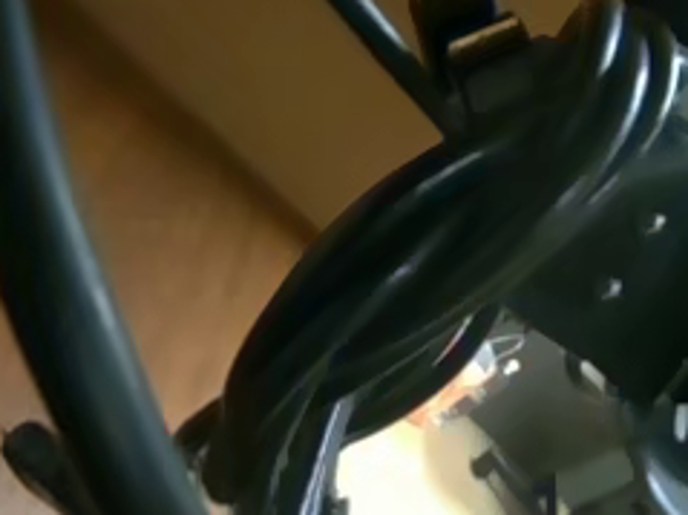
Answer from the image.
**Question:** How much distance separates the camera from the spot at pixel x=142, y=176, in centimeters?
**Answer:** The camera is 79.6 cm from the spot at pixel x=142, y=176.

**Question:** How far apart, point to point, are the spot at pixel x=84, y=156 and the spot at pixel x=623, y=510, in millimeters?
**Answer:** roughly 2586 mm

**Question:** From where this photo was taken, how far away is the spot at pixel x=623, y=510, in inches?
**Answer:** Somewhere near 114.7 in.

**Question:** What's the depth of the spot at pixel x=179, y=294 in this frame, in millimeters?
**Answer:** Roughly 730 mm.

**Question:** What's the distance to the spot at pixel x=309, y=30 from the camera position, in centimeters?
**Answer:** I'd say 89.0 cm.

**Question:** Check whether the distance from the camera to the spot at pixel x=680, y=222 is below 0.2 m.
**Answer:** No

